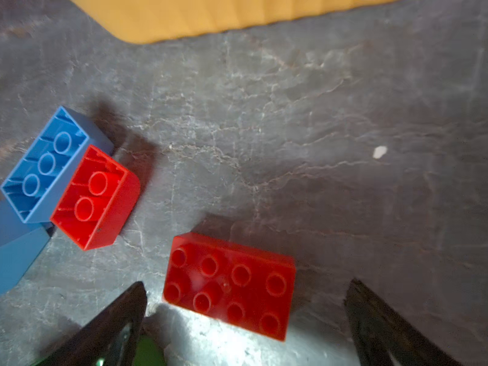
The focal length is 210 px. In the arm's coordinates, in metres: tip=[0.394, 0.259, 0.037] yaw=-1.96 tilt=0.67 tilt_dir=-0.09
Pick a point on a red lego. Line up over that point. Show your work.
Red lego: at (229, 281)
Where the gripper would land: (241, 294)
Offset right in the picture ≈ -0.005 m
Offset up in the picture ≈ 0.005 m
Picture right, in the arm's axes = (cos(yaw), sin(yaw)) = (cos(-1.96), sin(-1.96)) = (-0.379, -0.925)
Picture up, in the arm's axes = (-sin(yaw), cos(yaw)) = (0.925, -0.379)
Move = offset right × picture right + offset up × picture up = -0.005 × (-0.379, -0.925) + 0.005 × (0.925, -0.379) = (0.007, 0.003) m
Target = tip + move = (0.394, 0.259) + (0.007, 0.003) = (0.401, 0.262) m
Length of the move = √(0.007² + 0.003²) = 0.008 m
Already lined up (within 0.02 m)? 0.008 < 0.02, so yes
